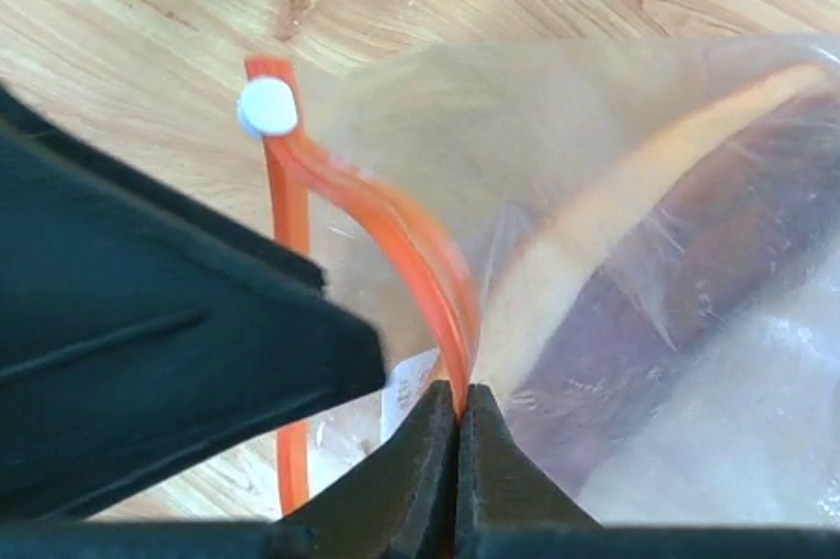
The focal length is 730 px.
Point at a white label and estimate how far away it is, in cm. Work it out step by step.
Pixel: (408, 373)
Endpoints: (380, 435), (420, 355)
Apparent size = √((420 − 380)² + (435 − 355)²) = 89 px
True size ≈ 4.1 cm
Depth = focal length × true size ÷ apparent size = 730 × 4.1 ÷ 89 = 33.6 cm
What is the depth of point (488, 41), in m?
0.35
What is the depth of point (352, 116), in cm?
35.2
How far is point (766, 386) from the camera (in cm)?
30.1
